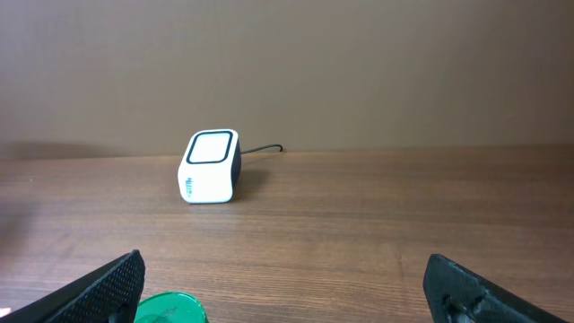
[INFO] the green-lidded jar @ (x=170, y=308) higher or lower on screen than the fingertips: lower
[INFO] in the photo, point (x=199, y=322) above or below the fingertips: below
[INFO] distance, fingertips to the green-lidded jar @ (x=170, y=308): 157 mm
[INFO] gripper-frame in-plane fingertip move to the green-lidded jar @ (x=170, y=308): 82 mm to the left and 112 mm down
